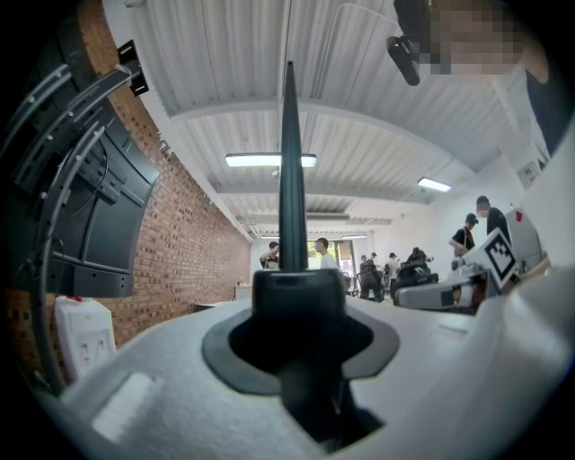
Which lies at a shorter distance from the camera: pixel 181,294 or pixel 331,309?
pixel 331,309
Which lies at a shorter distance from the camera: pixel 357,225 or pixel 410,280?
pixel 410,280
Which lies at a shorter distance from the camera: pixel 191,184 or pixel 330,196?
pixel 191,184
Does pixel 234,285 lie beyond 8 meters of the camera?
No
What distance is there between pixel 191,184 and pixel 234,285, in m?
2.67
